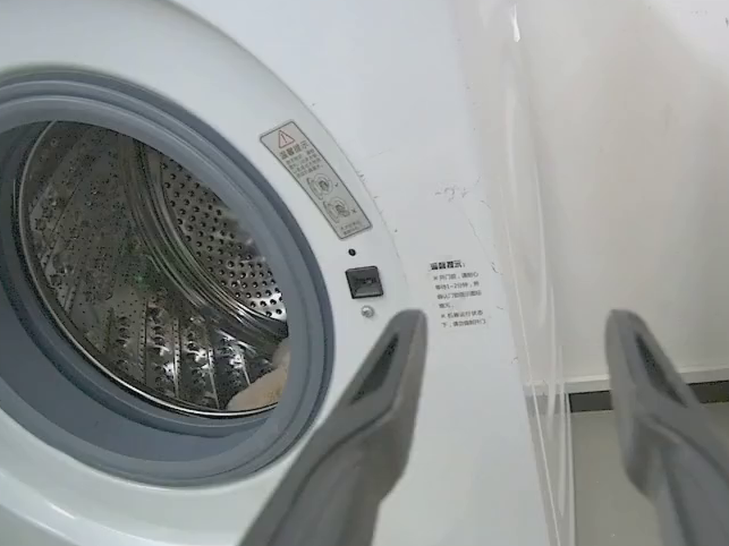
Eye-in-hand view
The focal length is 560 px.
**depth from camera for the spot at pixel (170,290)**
Roughly 79.2 cm.

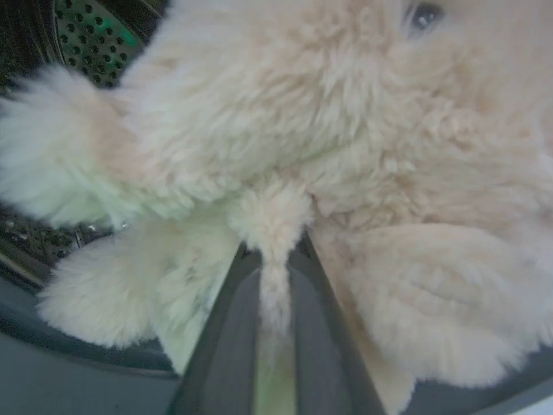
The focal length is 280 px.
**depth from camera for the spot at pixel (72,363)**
Roughly 14.9 cm.

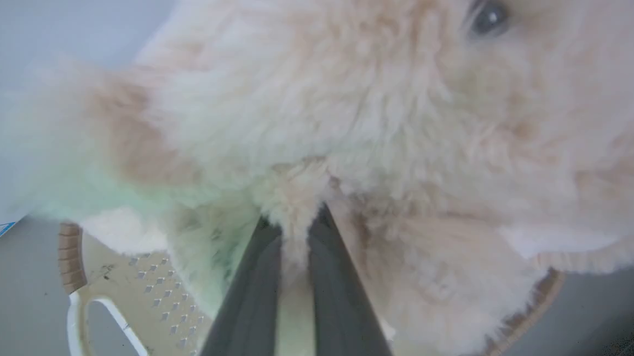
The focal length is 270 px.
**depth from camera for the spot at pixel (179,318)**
Roughly 21.3 cm.

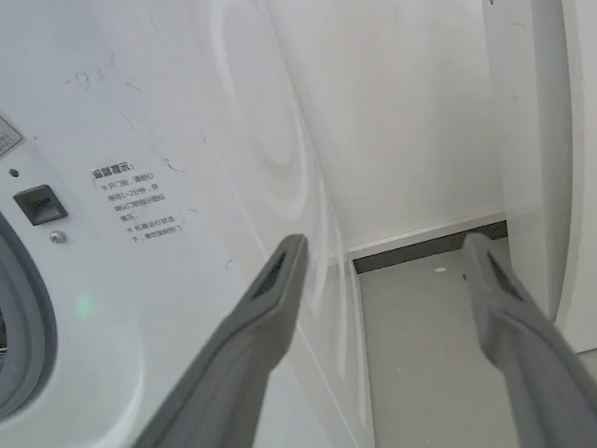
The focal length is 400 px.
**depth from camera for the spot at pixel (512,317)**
Roughly 7.8 cm.

